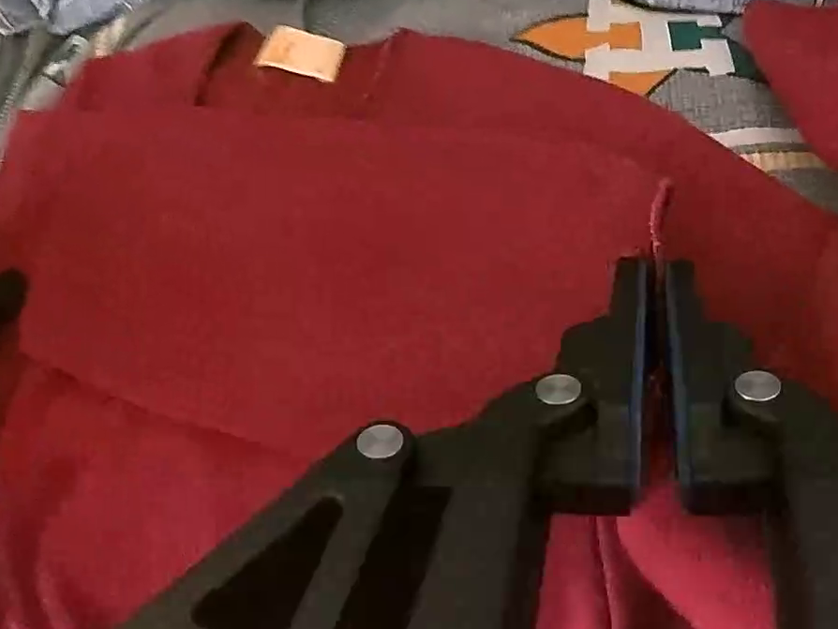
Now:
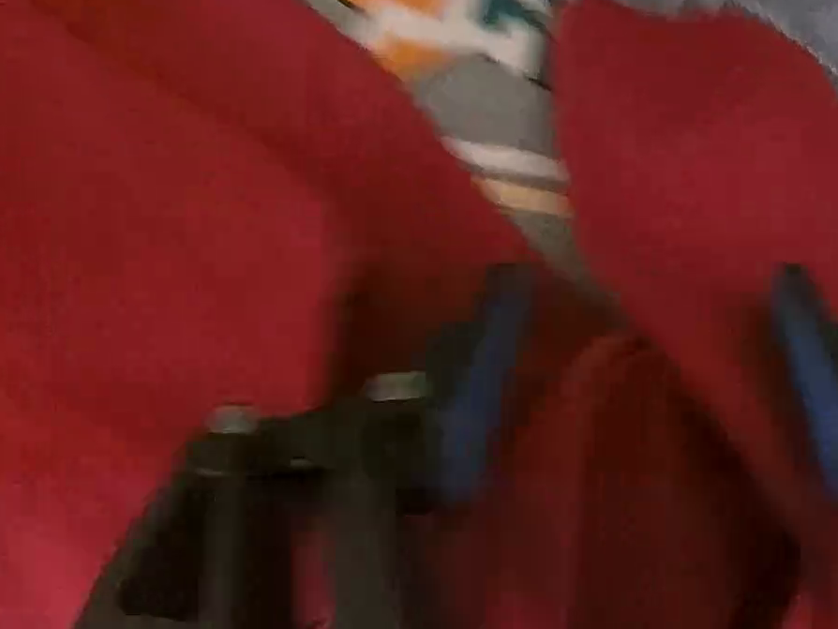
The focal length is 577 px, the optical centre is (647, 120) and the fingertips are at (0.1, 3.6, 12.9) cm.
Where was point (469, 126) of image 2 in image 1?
[703, 120]
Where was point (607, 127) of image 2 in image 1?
[817, 91]
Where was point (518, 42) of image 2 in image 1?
[714, 52]
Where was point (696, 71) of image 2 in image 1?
out of view
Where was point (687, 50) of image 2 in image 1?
out of view
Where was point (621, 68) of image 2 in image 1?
[807, 47]
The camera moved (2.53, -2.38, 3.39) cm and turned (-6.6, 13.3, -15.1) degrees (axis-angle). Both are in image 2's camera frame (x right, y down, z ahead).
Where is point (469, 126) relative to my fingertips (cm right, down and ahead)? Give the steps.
In image 1: (703, 120)
Lens distortion: small
Without the rotation = (703, 120) rotated by (6.6, -13.3, 15.1) degrees = (577, 51)
Shift in x = 577 − 469 = 108 px
Pixels from centre = 577 − 647 = -70 px
Depth = (focal length × move right − pixels from centre × move ahead) / shift = (577 × 2.53 − (-70) × 3.39) / 108 = (1459.81 − (-237.3)) / 108 = 1697.11 / 108 = 15.7 cm
Right of the camera ≈ -5.0 cm
Down from the camera ≈ 0.1 cm
From the fingertips = (right, down, depth) − fingertips = (-5.0, 0.1, 15.7) − (0.1, 3.6, 12.9) = (-5.1, -3.5, 2.8) cm
Would the fingertips close on that exact spot? no
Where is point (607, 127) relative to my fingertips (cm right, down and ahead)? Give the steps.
In image 1: (817, 91)
Lens distortion: small
Without the rotation = (817, 91) rotated by (6.6, -13.3, 15.1) degrees = (691, 54)
Shift in x = 691 − 607 = 84 px
Pixels from centre = 691 − 647 = 44 px
Depth = (focal length × move right − pixels from centre × move ahead) / shift = (577 × 2.53 − 44 × 3.39) / 84 = (1459.81 − 149.16) / 84 = 1310.65 / 84 = 15.6 cm
Right of the camera = (x − centre x) × depth / focal length = (607 − 647) × 15.6 / 577 = -1.1 cm
Down from the camera = (y − centre y) × depth / focal length = (127 − 120) × 15.6 / 577 = 0.2 cm
From the fingertips = (right, down, depth) − fingertips = (-1.1, 0.2, 15.6) − (0.1, 3.6, 12.9) = (-1.2, -3.4, 2.7) cm
Would the fingertips close on that exact spot? no
